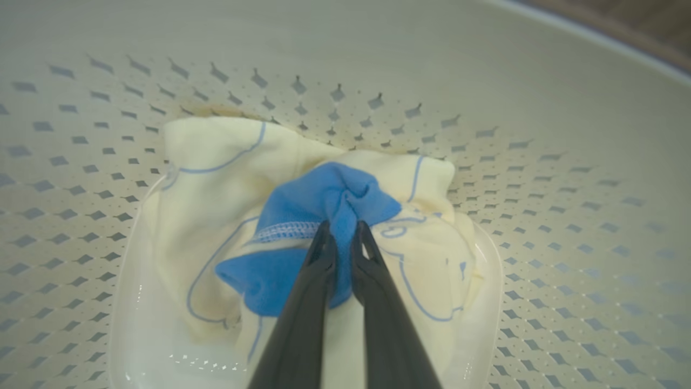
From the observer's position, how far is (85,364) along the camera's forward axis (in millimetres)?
184

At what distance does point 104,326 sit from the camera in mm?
209

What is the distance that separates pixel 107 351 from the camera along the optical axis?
0.201 meters

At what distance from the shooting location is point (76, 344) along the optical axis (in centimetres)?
18.6

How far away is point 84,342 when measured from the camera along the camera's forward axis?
19.1cm
